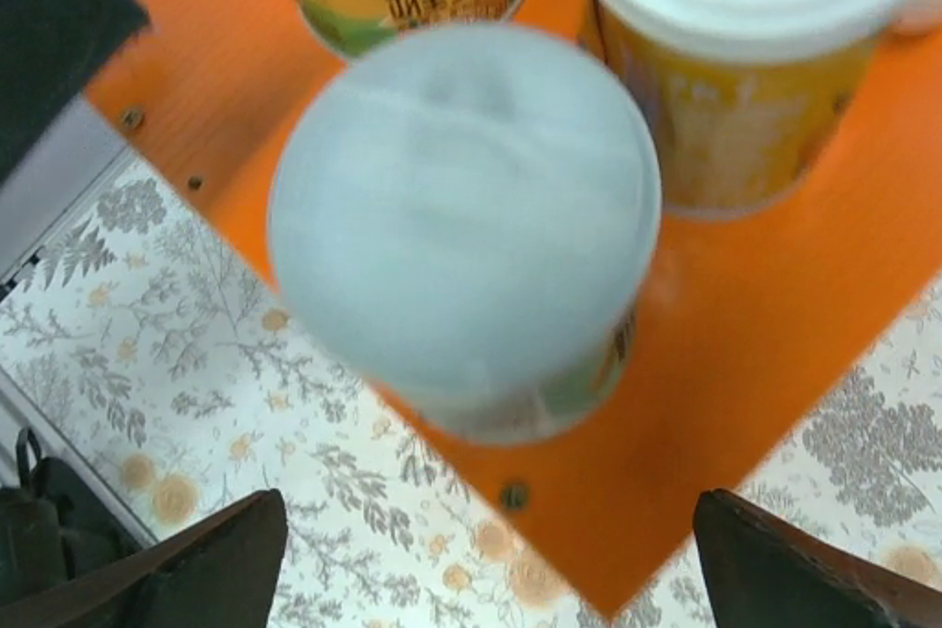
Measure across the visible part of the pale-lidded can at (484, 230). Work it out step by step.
Actual size: about 6.6 cm
Opposite edges: (276, 176), (646, 273)
Size in the image = sqrt((646 - 276)^2 + (273 - 176)^2) = 383 px
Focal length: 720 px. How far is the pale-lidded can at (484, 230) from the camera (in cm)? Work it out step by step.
Depth = focal length * actual size / size in the image = 720 * 6.6 / 383 = 12.4 cm
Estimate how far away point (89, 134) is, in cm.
62.6
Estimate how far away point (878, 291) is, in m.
0.175
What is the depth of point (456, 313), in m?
0.114
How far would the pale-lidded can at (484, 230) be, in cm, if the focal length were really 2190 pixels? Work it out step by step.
Depth = focal length * actual size / size in the image = 2190 * 6.6 / 383 = 37.7 cm
